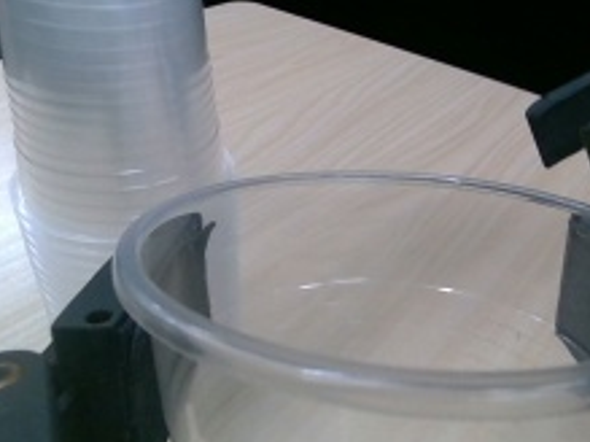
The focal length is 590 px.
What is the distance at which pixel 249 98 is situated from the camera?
0.463 m

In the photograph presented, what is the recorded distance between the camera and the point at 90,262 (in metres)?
0.180

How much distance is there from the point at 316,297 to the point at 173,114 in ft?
0.216

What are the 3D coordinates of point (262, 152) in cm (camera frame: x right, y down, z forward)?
(-2.1, -4.6, 39.7)

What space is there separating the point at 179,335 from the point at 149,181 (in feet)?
0.369

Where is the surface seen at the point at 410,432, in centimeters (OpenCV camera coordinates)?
(1.2, 2.1, 5.7)

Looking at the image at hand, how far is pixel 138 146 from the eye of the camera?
0.540 feet

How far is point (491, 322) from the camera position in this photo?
0.449 ft

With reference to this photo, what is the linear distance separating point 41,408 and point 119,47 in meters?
0.109

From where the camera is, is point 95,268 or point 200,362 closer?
point 200,362

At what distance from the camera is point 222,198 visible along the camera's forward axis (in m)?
0.120

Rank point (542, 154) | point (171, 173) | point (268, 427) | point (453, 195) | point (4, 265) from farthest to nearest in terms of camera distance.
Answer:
point (4, 265)
point (542, 154)
point (171, 173)
point (453, 195)
point (268, 427)

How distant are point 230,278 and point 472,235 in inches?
2.33

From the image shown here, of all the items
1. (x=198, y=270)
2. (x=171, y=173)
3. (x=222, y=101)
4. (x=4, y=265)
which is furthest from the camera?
(x=222, y=101)

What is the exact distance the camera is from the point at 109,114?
0.517 ft

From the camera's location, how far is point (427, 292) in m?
0.150

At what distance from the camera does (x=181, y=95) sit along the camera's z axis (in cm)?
16.7

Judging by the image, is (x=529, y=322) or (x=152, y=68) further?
(x=152, y=68)

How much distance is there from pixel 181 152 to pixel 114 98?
0.084 feet

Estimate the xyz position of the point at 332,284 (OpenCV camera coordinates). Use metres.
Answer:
(0.010, 0.016, 0.152)

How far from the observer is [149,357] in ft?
0.258

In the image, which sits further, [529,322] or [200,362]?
[529,322]
